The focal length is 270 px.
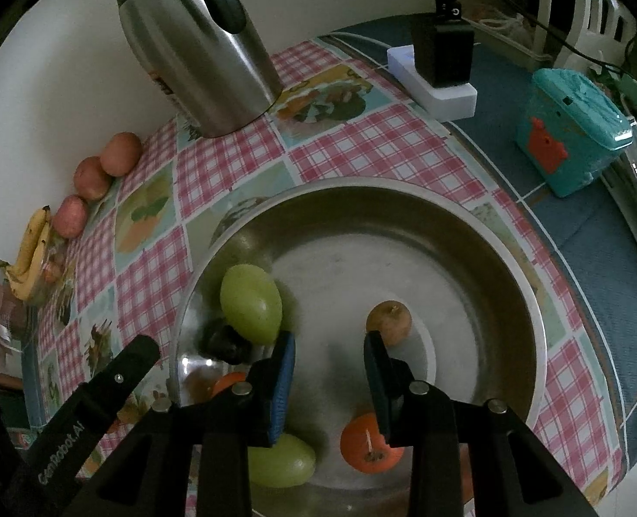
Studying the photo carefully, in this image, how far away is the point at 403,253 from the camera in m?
0.167

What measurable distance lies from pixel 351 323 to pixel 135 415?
0.222 metres

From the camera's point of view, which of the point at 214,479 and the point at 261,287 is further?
the point at 261,287

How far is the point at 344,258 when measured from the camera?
0.586 feet

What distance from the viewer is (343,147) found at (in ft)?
0.706

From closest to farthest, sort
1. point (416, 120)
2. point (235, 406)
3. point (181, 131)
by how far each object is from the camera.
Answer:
point (235, 406)
point (416, 120)
point (181, 131)

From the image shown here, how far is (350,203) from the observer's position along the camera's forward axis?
16.9 cm

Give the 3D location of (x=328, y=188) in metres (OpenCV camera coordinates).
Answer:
(0.006, -0.045, 0.166)

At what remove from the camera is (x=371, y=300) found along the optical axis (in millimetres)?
166

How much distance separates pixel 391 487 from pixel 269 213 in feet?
0.649

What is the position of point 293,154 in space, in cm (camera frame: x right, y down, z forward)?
(-2.3, -9.3, 22.6)

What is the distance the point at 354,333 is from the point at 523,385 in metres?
0.110

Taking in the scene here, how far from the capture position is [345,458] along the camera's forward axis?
0.115 metres

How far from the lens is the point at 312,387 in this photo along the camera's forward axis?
0.157m

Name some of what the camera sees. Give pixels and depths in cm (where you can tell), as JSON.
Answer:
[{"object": "black adapter", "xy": [441, 68], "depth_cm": 16.0}, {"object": "teal box", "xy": [567, 133]}, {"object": "steel bowl", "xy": [480, 250], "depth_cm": 13.0}, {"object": "steel thermos jug", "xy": [207, 55], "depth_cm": 18.5}, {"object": "small brown fruit", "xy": [389, 322], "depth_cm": 13.5}, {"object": "orange fruit", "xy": [370, 447], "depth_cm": 10.7}]

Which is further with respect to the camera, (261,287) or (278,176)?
(278,176)

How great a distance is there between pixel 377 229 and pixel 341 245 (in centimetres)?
2.6

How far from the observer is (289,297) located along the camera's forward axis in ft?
0.595
